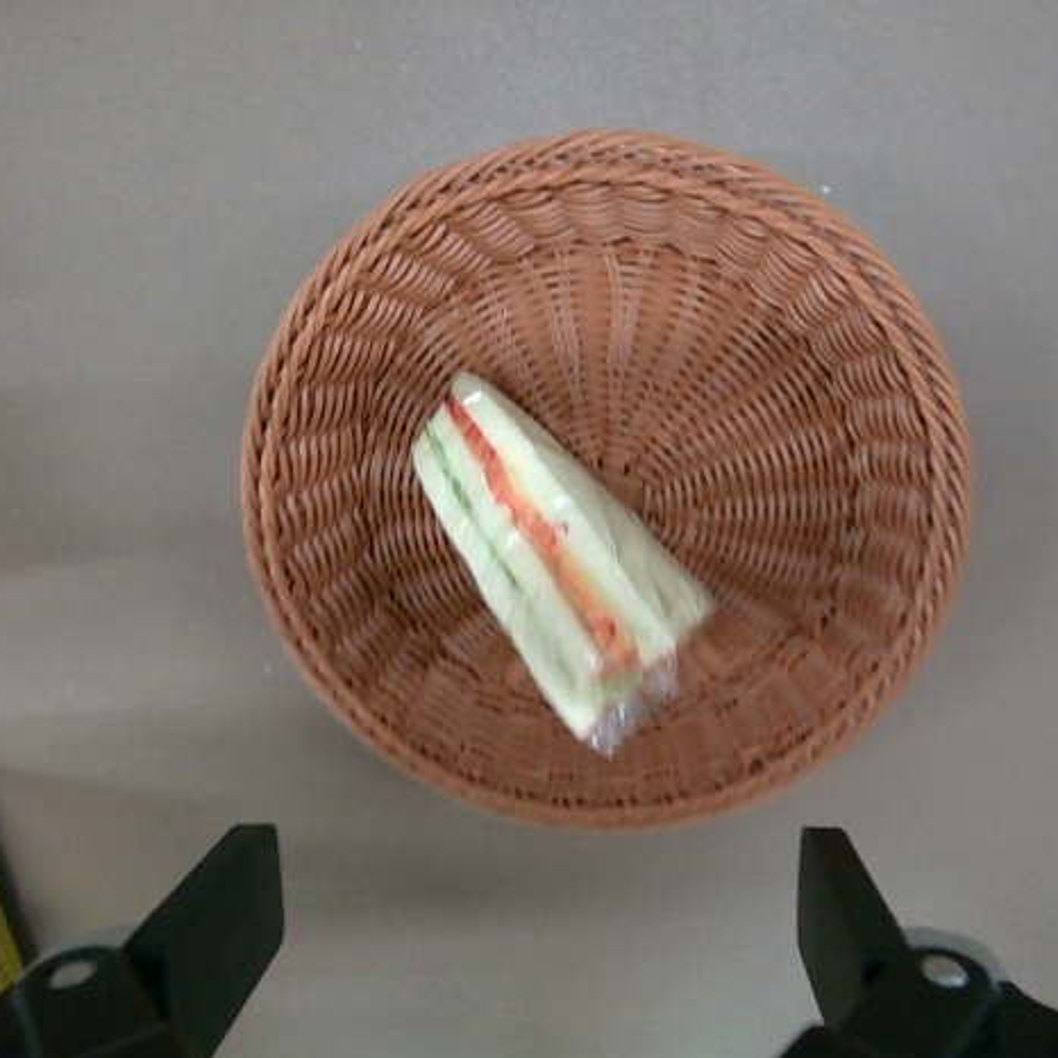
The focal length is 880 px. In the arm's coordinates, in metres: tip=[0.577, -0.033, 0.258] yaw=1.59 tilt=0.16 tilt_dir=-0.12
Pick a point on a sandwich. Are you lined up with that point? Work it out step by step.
Sandwich: pixel (557, 552)
Where the gripper would land: (584, 564)
Gap right in the picture ≈ -0.010 m
Gap up in the picture ≈ 0.002 m
Picture right, in the arm's axes = (cos(yaw), sin(yaw)) = (cos(1.59), sin(1.59)) = (-0.019, 1.000)
Picture up, in the arm's axes = (-sin(yaw), cos(yaw)) = (-1.000, -0.019)
Move = gap right × picture right + gap up × picture up = -0.010 × (-0.019, 1.000) + 0.002 × (-1.000, -0.019) = (-0.002, -0.010) m
New position = tip + move = (0.577, -0.033) + (-0.002, -0.010) = (0.575, -0.043) m
Length of the move = √((-0.002)² + (-0.010)²) = 0.010 m
Lined up (within 0.02 m)? 0.010 < 0.02, so yes
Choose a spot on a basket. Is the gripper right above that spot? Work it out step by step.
Basket: pixel (832, 389)
Where the gripper would land: (584, 564)
Gap right in the picture ≈ 0.103 m
Gap up in the picture ≈ 0.048 m
Picture right, in the arm's axes = (cos(yaw), sin(yaw)) = (cos(1.59), sin(1.59)) = (-0.019, 1.000)
Picture up, in the arm's axes = (-sin(yaw), cos(yaw)) = (-1.000, -0.019)
Move = gap right × picture right + gap up × picture up = 0.103 × (-0.019, 1.000) + 0.048 × (-1.000, -0.019) = (-0.050, 0.102) m
New position = tip + move = (0.577, -0.033) + (-0.050, 0.102) = (0.527, 0.069) m
Length of the move = √((-0.050)² + 0.102²) = 0.114 m
Lined up (within 0.02 m)? 0.114 ≥ 0.02, so no
